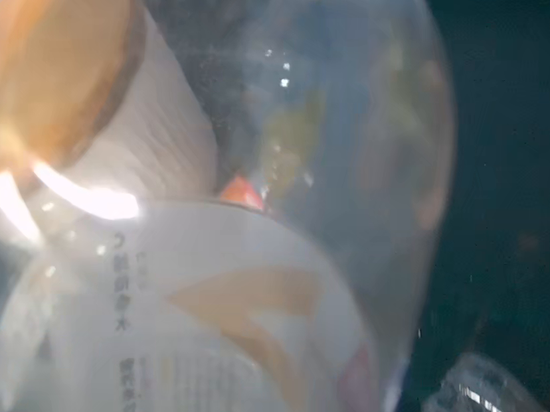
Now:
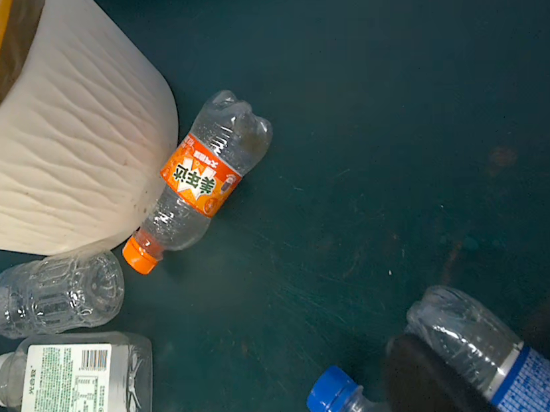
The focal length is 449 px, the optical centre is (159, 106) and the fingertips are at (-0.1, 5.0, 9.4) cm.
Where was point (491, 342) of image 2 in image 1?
[519, 410]
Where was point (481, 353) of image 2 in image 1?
out of view
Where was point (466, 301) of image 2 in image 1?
[498, 370]
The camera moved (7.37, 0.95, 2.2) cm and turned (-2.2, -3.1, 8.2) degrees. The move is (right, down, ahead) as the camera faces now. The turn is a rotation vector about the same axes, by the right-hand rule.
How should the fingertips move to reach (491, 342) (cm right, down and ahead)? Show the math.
In image 1: (519, 410)
Lens distortion: small
With the camera's turn undone = (519, 410) rotated by (2.2, 3.1, -8.2) degrees = (592, 343)
Disparity in x = 592 - 491 = 101 px
Pixels from centre = 592 - 159 = 433 px
Depth = (focal length * move right - pixels from centre * move ahead) / disparity = (449 * 7.37 - 433 * 2.2) / 101 = (3309.13 - 952.6) / 101 = 2356.53 / 101 = 23.3 cm
Right of the camera ≈ 17.2 cm
Down from the camera ≈ 11.6 cm
From the fingertips = (right, down, depth) - fingertips = (17.2, 11.6, 23.3) - (-0.1, 5.0, 9.4) = (17.3, 6.6, 13.9) cm
Between the fingers? no
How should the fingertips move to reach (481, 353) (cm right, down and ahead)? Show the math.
In image 1: out of view, so can't triangulate
Depth ≈ 22.9 cm
Right of the camera ≈ 16.4 cm
Down from the camera ≈ 11.9 cm
From the fingertips = (right, down, depth) - fingertips = (16.4, 11.9, 22.9) - (-0.1, 5.0, 9.4) = (16.5, 6.9, 13.5) cm
Between the fingers? no
